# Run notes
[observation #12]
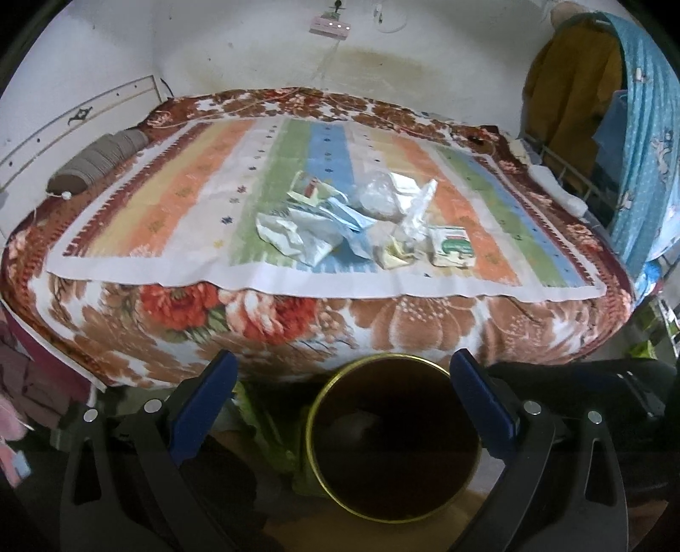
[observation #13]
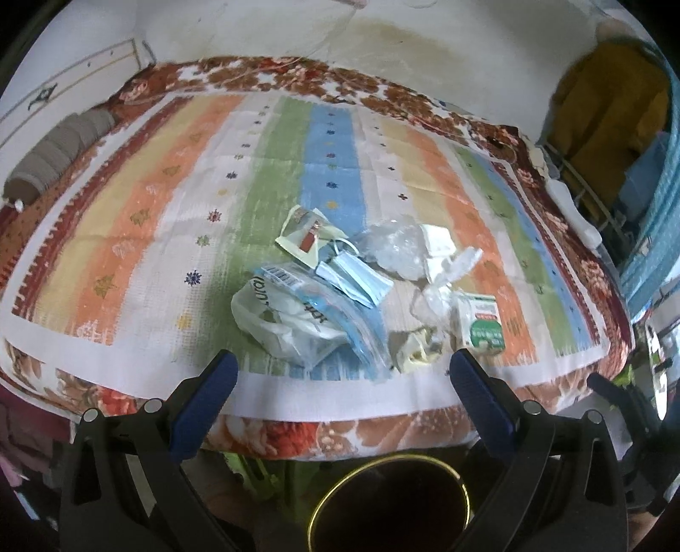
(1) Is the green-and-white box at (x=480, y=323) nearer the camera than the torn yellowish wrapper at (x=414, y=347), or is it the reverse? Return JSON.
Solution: {"answer": "torn yellowish wrapper"}
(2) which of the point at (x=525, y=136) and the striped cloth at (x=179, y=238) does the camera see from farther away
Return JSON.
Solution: {"answer": "point at (x=525, y=136)"}
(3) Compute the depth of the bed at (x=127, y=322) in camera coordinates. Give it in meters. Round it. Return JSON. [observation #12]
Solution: {"answer_m": 0.29}
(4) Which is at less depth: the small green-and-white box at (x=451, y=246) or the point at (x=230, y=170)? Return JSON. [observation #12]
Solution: {"answer": "small green-and-white box at (x=451, y=246)"}
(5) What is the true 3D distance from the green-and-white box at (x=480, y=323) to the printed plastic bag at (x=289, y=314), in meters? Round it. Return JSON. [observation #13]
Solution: {"answer_m": 0.27}
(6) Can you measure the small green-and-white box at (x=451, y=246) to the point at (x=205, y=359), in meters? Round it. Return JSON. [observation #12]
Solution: {"answer_m": 0.46}
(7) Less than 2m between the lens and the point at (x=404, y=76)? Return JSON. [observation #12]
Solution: {"answer": true}
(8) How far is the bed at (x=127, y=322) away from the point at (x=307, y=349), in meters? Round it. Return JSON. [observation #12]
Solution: {"answer_m": 0.29}
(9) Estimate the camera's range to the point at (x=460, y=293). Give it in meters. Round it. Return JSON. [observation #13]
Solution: {"answer_m": 0.38}
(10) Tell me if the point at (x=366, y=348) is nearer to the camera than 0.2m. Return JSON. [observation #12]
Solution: {"answer": false}
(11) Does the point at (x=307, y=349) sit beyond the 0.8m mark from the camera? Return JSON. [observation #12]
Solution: {"answer": false}
